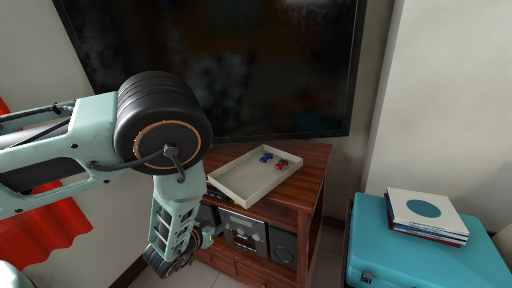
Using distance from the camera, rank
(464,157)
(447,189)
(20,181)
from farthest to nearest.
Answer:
(447,189), (464,157), (20,181)

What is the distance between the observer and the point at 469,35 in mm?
508

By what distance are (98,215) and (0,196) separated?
1024 millimetres

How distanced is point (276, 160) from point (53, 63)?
0.99m

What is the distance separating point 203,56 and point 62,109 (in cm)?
61.6

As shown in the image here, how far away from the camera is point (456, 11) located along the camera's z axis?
500mm

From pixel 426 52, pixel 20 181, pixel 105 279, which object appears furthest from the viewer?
pixel 105 279

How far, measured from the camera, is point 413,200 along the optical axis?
1.765 feet

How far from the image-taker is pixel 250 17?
69.4 centimetres

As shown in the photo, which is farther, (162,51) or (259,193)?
(162,51)

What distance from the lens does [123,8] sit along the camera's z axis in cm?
70.1

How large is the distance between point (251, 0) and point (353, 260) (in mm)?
835

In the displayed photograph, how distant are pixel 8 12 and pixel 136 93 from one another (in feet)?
3.03

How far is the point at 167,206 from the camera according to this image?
325 millimetres

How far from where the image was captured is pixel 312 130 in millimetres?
878

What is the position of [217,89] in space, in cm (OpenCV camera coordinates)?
(-16.0, -22.7, 81.6)

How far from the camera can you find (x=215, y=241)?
1126 millimetres

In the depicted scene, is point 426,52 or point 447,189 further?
point 447,189

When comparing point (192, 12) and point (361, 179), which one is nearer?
point (192, 12)

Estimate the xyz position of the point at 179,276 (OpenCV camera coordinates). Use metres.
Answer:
(-0.467, 0.809, 1.195)

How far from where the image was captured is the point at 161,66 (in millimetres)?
785

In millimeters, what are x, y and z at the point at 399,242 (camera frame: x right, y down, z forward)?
(357, 245, 487)

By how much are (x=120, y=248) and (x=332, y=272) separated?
4.015 ft
